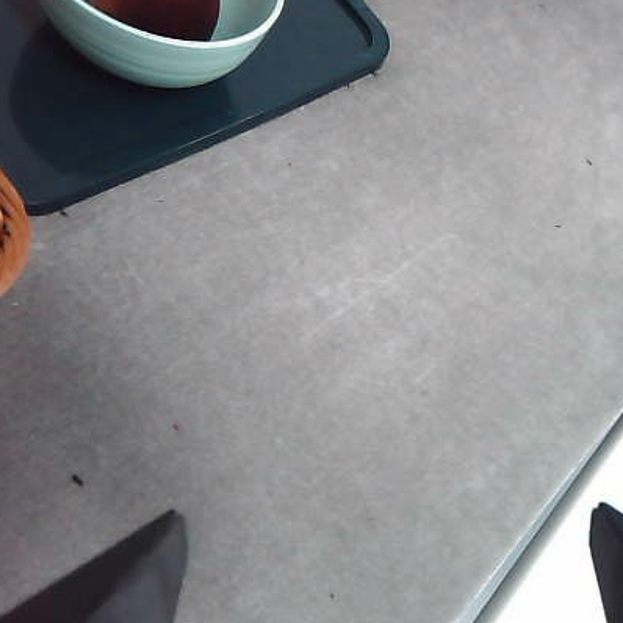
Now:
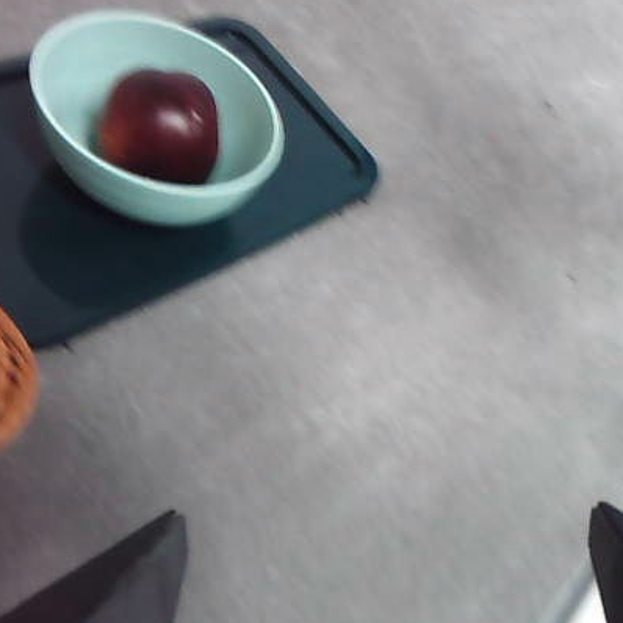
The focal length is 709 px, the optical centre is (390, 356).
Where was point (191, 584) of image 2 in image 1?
[197, 451]
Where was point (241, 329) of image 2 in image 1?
[244, 202]
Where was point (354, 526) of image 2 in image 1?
[361, 402]
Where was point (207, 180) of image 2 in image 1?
[207, 37]
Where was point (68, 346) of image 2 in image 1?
[64, 213]
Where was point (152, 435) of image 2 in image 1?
[154, 305]
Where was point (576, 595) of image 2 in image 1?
[582, 476]
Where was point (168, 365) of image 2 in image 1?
[168, 235]
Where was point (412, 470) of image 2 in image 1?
[420, 350]
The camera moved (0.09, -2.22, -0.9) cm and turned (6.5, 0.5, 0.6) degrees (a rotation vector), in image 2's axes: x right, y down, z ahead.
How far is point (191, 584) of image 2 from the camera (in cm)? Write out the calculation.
Same point in image 1: (197, 451)
Lens distortion: small
With the camera's turn undone = (197, 451) rotated by (-6.5, -0.5, -0.6) degrees = (187, 537)
Disparity in y = 537 − 584 = -47 px
Pixels from centre = 537 − 356 = 181 px
Depth = (focal length × move down − pixels from centre × move ahead) ÷ disparity = (709 × (-2.22) − 181 × (-0.9)) ÷ (-47) = (-1573.98 − (-162.9)) ÷ (-47) = -1411.08 ÷ (-47) = 30.0 cm
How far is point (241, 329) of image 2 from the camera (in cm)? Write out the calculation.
Same point in image 1: (244, 202)
Lens distortion: small
With the camera's turn undone = (244, 202) rotated by (-6.5, -0.5, -0.6) degrees = (239, 286)
Disparity in y = 286 − 329 = -43 px
Pixels from centre = 286 − 356 = -70 px
Depth = (focal length × move down − pixels from centre × move ahead) ÷ disparity = (709 × (-2.22) − (-70) × (-0.9)) ÷ (-43) = (-1573.98 − 63) ÷ (-43) = -1636.98 ÷ (-43) = 38.1 cm
